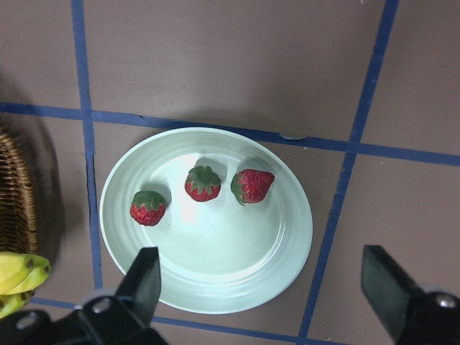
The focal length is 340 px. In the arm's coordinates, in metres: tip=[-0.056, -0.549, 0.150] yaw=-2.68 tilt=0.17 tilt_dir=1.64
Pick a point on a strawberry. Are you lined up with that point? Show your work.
Strawberry: pixel (249, 186)
Where the gripper would land: (263, 159)
Error right in the picture ≈ -0.011 m
Error up in the picture ≈ -0.019 m
Picture right, in the arm's axes = (cos(yaw), sin(yaw)) = (cos(-2.68), sin(-2.68)) = (-0.895, -0.445)
Picture up, in the arm's axes = (-sin(yaw), cos(yaw)) = (0.445, -0.895)
Move = error right * picture right + error up * picture up = -0.011 * (-0.895, -0.445) + (-0.019) * (0.445, -0.895) = (0.001, 0.022) m
Goal = tip + move = (-0.056, -0.549) + (0.001, 0.022) = (-0.055, -0.527) m
Length of the move = sqrt(0.001^2 + 0.022^2) = 0.022 m
Lined up (within 0.02 m)? 0.022 >= 0.02, so no
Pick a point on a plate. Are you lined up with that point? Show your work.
Plate: pixel (231, 255)
Where the gripper would land: (263, 159)
Error right in the picture ≈ -0.032 m
Error up in the picture ≈ -0.108 m
Picture right, in the arm's axes = (cos(yaw), sin(yaw)) = (cos(-2.68), sin(-2.68)) = (-0.895, -0.445)
Picture up, in the arm's axes = (-sin(yaw), cos(yaw)) = (0.445, -0.895)
Move = error right * picture right + error up * picture up = -0.032 * (-0.895, -0.445) + (-0.108) * (0.445, -0.895) = (-0.019, 0.111) m
Goal = tip + move = (-0.056, -0.549) + (-0.019, 0.111) = (-0.075, -0.438) m
Length of the move = sqrt((-0.019)^2 + 0.111^2) = 0.113 m
Lined up (within 0.02 m)? 0.113 >= 0.02, so no
